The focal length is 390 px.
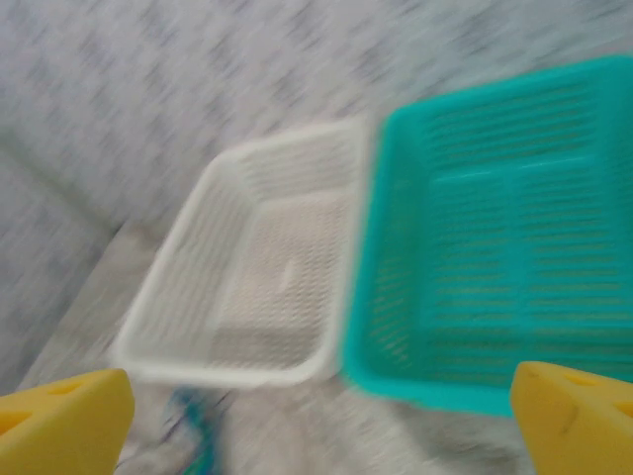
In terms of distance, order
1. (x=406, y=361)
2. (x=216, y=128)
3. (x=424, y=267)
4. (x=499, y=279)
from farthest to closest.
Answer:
(x=216, y=128) → (x=424, y=267) → (x=499, y=279) → (x=406, y=361)

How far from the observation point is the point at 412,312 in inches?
15.82

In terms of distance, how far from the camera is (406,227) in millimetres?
436

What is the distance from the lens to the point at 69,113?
611 mm

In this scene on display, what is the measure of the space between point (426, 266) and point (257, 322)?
0.716 feet

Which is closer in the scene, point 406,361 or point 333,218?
point 406,361

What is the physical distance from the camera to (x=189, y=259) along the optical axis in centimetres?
51.2

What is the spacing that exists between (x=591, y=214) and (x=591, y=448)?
40.7cm

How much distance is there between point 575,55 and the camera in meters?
0.401

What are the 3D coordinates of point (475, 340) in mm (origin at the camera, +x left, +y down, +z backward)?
(-150, 98, -366)

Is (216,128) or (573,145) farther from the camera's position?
(216,128)

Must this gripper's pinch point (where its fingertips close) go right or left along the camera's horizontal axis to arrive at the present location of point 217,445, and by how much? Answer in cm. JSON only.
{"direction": "left", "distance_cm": 11.0}

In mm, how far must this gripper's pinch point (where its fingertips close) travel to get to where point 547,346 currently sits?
323

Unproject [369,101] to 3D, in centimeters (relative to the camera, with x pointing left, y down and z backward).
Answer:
(-6.6, -17.4, -49.0)

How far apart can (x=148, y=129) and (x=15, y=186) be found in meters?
0.318

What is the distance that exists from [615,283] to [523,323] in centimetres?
8.7

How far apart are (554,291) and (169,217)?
66.7 cm

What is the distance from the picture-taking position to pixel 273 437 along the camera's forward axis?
1.288 ft

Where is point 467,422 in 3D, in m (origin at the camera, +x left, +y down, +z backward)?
(-0.129, 0.159, -0.330)

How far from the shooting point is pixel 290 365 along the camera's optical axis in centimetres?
43.0

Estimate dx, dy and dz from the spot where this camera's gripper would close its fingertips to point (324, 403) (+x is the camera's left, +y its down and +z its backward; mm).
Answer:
(-6, 133, -300)

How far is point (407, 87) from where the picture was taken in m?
0.466

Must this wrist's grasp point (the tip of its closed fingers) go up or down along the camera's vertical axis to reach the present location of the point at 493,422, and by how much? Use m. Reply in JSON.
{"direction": "down", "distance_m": 0.120}

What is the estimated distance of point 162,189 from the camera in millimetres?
717

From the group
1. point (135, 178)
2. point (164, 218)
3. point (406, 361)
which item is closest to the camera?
point (406, 361)

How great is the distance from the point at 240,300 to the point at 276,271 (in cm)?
6.1

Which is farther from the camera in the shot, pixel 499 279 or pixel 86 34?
pixel 86 34
